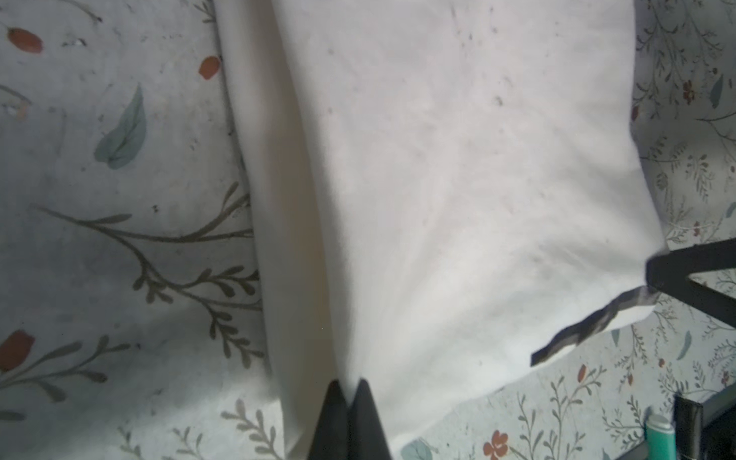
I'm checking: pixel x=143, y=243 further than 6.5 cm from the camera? Yes
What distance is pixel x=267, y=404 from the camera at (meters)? 0.134 m
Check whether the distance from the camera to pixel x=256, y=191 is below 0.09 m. No
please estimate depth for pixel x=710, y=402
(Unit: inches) 13.1 in
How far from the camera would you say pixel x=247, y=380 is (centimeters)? 13.0 cm
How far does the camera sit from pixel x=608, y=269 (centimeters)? 17.9 cm
